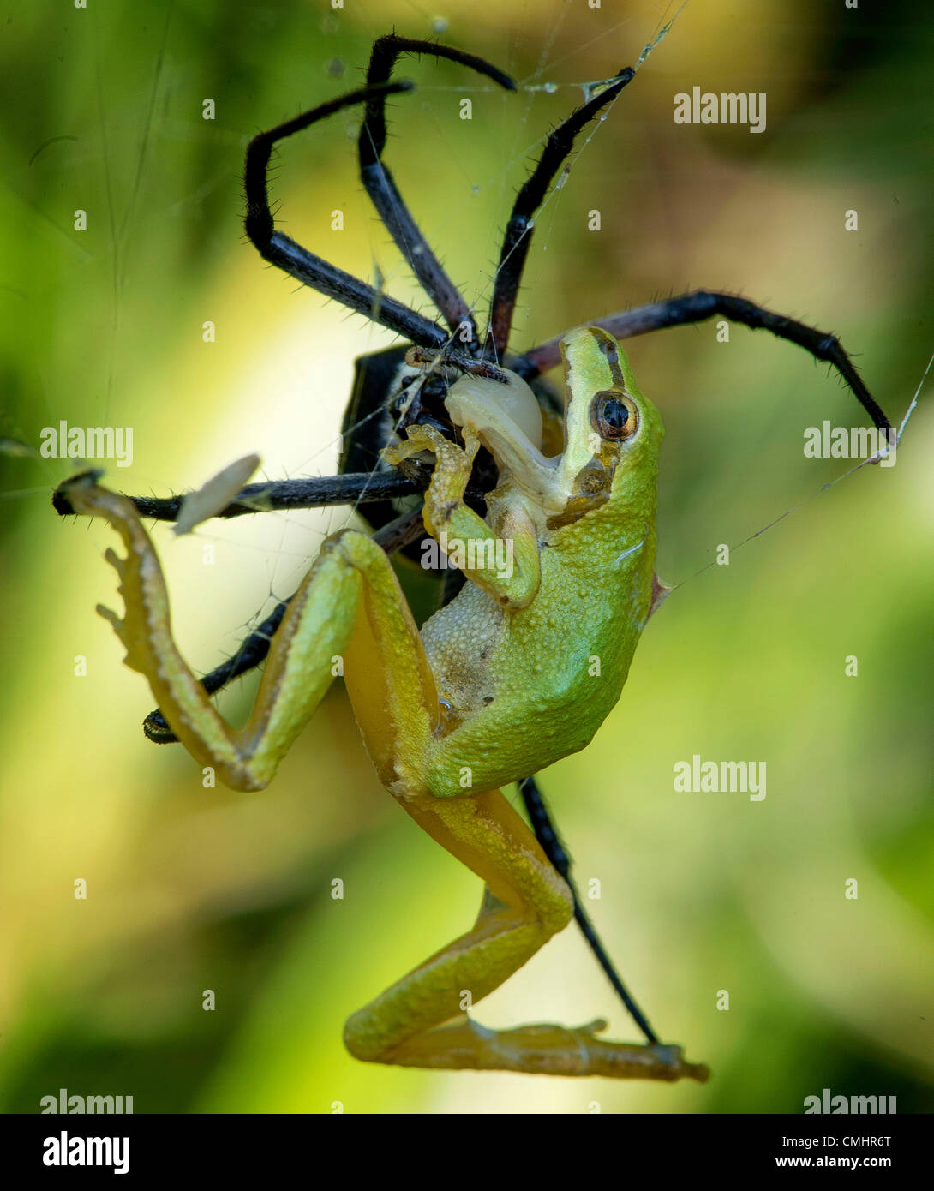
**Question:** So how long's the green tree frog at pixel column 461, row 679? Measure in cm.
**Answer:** 4.0cm.

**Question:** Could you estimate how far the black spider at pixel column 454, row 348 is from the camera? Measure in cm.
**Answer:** 7.7cm.

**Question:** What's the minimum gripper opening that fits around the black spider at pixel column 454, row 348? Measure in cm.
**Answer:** 5.5cm.

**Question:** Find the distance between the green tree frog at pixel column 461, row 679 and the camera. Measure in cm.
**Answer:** 7.1cm.

